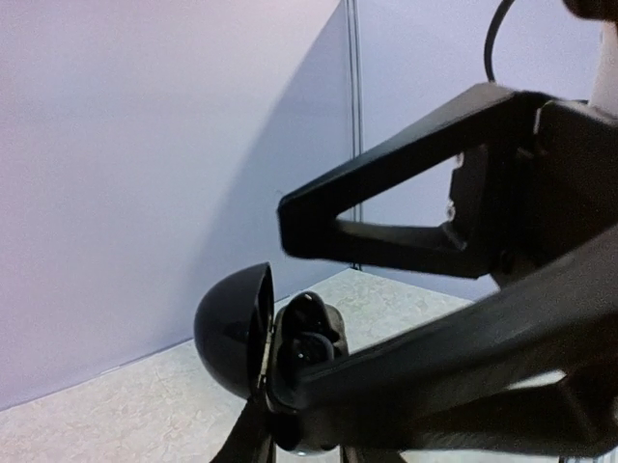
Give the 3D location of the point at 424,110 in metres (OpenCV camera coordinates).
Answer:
(0.326, -0.321, 0.830)

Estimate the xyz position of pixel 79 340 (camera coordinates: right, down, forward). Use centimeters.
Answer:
(-43.2, 21.8, 49.9)

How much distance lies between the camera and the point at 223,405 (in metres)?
0.470

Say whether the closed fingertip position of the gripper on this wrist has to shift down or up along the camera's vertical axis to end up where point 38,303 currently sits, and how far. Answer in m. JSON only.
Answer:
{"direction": "down", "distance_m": 0.083}

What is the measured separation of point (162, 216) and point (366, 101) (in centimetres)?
69.1

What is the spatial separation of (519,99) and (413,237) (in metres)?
0.052

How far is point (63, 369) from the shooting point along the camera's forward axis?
18.64 inches

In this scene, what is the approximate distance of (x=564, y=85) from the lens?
54.8 cm

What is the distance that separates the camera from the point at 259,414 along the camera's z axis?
0.236 feet

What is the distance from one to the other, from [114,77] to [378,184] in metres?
0.603

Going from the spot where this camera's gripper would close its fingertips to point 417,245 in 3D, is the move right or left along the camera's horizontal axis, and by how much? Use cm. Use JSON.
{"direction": "right", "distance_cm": 3.3}

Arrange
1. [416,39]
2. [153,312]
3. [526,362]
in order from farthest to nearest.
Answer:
[416,39] > [153,312] > [526,362]

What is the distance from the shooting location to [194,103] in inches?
24.13

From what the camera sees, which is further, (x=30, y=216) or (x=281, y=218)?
(x=30, y=216)

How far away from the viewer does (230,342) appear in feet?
0.207

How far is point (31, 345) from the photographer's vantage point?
42.7 cm

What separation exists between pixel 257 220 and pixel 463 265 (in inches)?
27.57

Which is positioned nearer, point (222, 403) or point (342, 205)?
point (342, 205)

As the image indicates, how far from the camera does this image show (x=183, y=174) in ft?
2.055

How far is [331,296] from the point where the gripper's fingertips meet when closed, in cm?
77.9

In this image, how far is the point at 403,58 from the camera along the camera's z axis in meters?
0.834

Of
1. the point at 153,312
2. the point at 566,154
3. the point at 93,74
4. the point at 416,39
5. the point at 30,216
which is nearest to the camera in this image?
the point at 566,154

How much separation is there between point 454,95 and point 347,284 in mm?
603

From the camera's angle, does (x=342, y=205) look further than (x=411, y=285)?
No

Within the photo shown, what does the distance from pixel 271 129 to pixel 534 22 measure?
71.4 cm

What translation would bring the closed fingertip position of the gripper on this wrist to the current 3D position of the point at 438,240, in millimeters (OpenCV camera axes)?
(43, -48, 10)

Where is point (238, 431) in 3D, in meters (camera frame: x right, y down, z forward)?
(-0.016, 0.048, 0.066)
